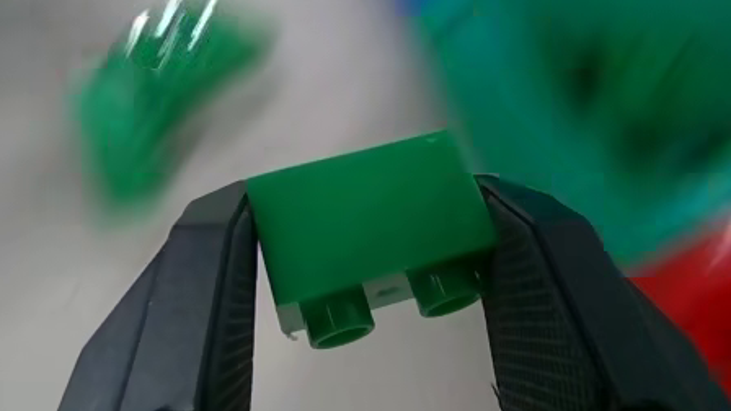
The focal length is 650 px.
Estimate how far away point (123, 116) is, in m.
0.206
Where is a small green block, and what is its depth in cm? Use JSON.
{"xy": [372, 225], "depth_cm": 8.7}
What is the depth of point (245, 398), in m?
0.080
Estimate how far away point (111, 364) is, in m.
0.062
